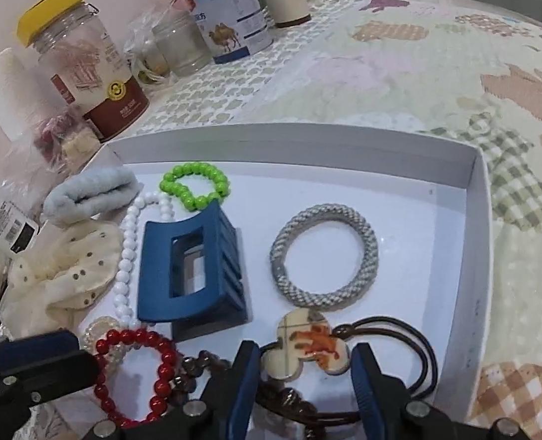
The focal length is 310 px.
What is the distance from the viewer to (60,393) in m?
0.093

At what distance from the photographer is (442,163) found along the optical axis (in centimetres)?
15.4

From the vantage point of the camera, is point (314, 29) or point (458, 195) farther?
point (314, 29)

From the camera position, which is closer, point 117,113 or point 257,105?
point 257,105

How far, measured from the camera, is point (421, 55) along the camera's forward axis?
0.933 ft

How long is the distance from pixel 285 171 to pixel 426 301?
126 millimetres

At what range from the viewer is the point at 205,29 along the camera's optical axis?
1.273 ft

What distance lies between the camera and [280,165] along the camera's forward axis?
0.706 ft

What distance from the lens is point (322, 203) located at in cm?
18.1

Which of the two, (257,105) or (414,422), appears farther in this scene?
(257,105)

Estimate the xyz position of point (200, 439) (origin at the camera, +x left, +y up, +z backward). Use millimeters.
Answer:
(20, -56, -63)

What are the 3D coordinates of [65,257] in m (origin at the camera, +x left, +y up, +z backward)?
(0.161, -0.022, -0.199)

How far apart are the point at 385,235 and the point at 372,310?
4.3 centimetres

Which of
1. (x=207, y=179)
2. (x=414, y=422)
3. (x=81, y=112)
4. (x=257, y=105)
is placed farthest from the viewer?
(x=81, y=112)

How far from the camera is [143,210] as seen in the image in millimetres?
239

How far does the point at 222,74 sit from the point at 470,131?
0.323m

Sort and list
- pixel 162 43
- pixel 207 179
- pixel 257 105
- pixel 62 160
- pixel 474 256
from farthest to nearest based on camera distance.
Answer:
pixel 162 43, pixel 62 160, pixel 257 105, pixel 207 179, pixel 474 256

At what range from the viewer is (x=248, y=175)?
21.9cm

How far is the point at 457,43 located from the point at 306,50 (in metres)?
0.200

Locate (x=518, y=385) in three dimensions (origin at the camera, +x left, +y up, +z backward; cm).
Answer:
(-10.7, -6.7, -8.5)

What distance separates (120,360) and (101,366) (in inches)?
0.55

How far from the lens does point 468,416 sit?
66mm

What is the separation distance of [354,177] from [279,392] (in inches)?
5.24
